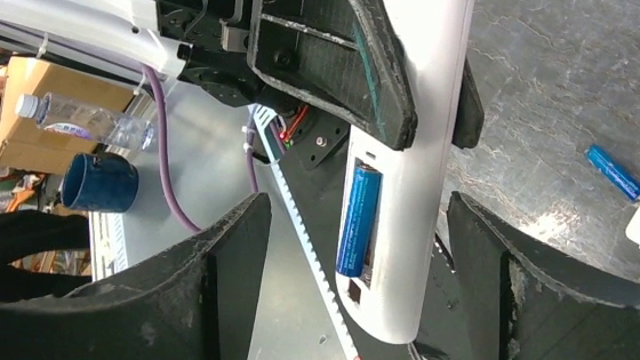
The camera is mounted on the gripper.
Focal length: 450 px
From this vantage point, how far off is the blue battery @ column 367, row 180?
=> ~15.9cm.
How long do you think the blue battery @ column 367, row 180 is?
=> ~4.2cm.
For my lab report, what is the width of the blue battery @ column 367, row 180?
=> ~1.1cm.
